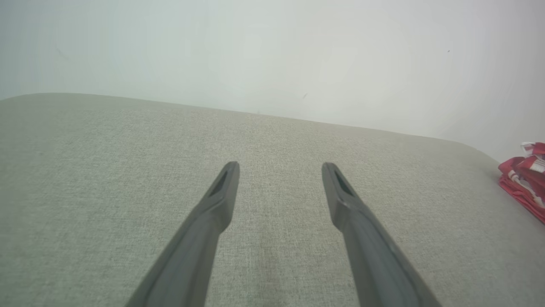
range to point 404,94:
24.9 in.
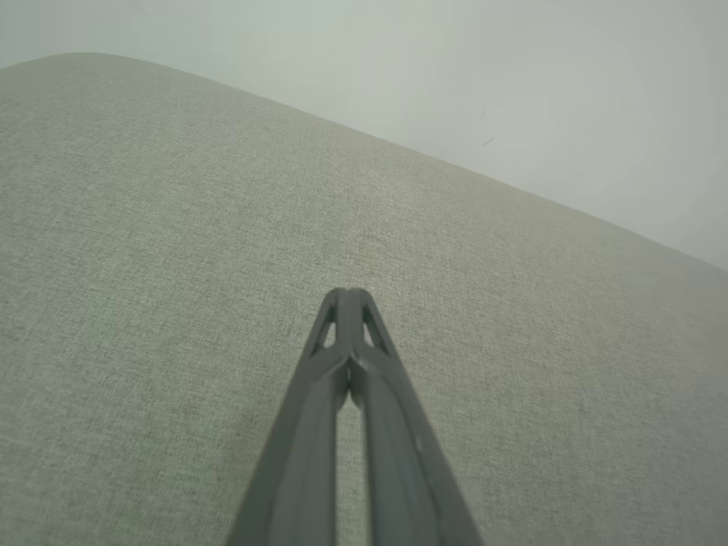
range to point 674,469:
8.5 in.
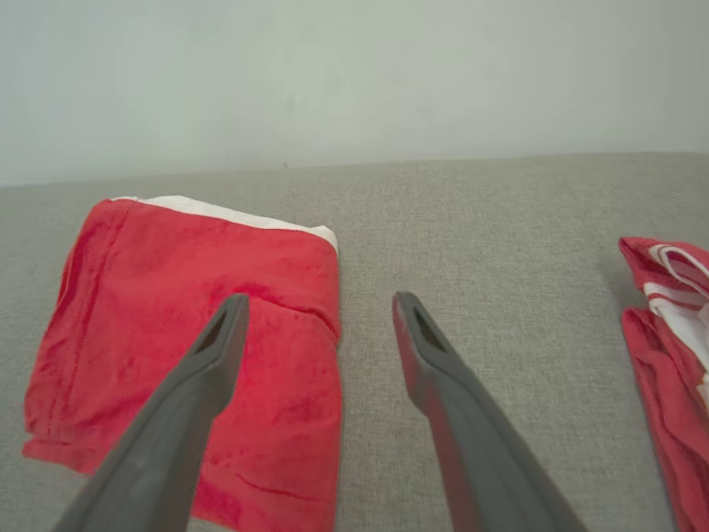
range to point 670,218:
11.5 in.
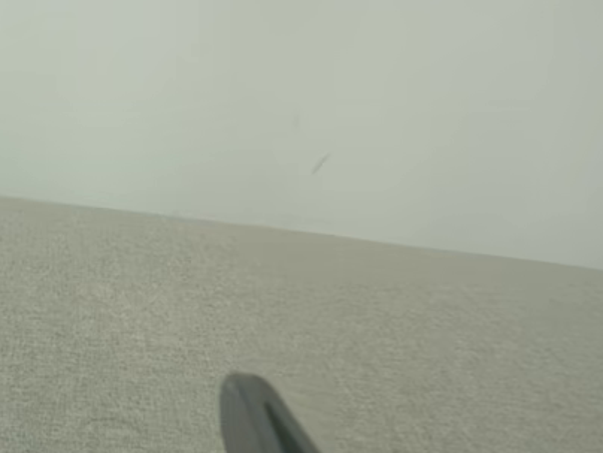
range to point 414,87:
28.3 in.
